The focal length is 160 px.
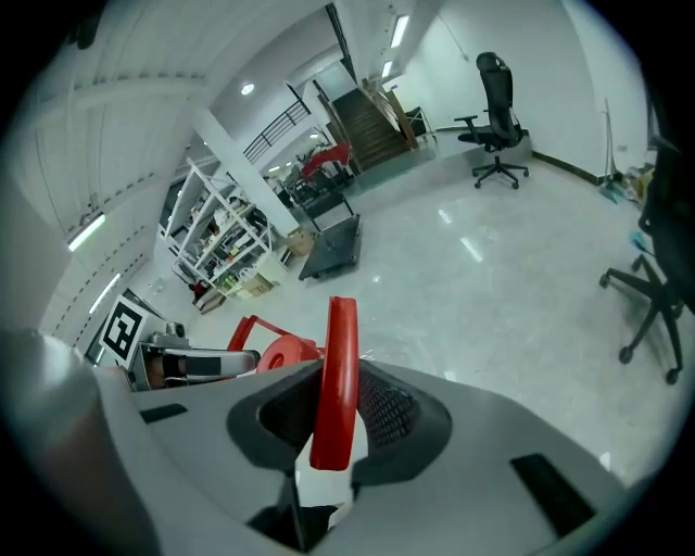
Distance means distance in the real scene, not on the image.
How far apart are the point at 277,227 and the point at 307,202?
2.29m

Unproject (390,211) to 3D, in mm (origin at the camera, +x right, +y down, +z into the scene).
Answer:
(568, -861, 1860)

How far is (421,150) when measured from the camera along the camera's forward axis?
7.515ft

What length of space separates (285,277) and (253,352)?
7.016 ft

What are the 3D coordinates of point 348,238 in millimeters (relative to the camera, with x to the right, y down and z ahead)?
(42, -422, 1549)

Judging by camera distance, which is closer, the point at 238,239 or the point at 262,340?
the point at 262,340

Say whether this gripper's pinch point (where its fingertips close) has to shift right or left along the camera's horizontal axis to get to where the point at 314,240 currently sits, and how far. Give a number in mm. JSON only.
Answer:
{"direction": "left", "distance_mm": 417}

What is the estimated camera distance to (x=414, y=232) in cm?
133.9

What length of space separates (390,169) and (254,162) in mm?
7710

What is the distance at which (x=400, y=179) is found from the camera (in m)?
1.78

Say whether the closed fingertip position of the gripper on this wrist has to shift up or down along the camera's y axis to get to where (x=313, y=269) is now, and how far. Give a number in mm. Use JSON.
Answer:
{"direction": "up", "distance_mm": 166}

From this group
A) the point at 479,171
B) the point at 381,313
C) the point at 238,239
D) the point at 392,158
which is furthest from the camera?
the point at 392,158

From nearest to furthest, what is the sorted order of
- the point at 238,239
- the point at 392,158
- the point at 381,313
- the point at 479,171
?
1. the point at 381,313
2. the point at 479,171
3. the point at 238,239
4. the point at 392,158

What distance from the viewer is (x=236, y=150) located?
163.9 cm

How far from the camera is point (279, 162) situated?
710.5cm

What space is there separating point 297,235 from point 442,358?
6.796ft

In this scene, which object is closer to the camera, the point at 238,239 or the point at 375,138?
the point at 238,239

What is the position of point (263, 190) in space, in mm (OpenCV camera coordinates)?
(-1139, -1300, 2018)

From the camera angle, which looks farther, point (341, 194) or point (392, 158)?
point (392, 158)

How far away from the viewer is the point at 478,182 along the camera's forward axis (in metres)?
1.21

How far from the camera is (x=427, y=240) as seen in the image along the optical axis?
1185 mm

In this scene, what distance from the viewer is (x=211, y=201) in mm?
1646

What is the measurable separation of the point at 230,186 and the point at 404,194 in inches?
93.11

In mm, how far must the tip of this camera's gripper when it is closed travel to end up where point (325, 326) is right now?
1101

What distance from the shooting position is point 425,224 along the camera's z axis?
52.73 inches

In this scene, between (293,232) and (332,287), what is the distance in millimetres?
1292

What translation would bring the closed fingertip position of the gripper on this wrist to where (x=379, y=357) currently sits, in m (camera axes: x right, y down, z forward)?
(0.193, 0.339, 0.688)
